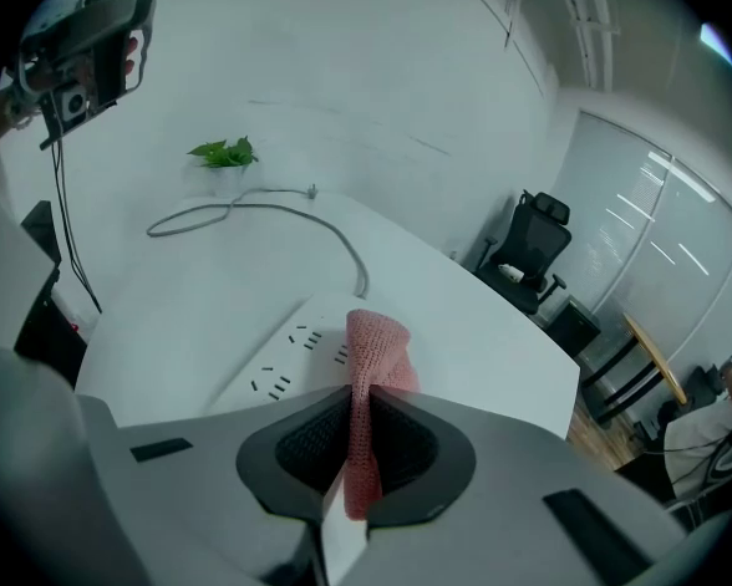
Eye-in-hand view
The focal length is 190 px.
Is the point at column 288, row 237 nearer than 30 in to the camera or not?
Answer: Yep.
How much extra depth does the point at column 503, row 225 have over the pink cloth at pixel column 372, row 368?
Answer: 69.6 in.
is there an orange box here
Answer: Nope.
Which one is deeper in the image, the point at column 472, row 181 or the point at column 357, row 388?
Answer: The point at column 472, row 181.
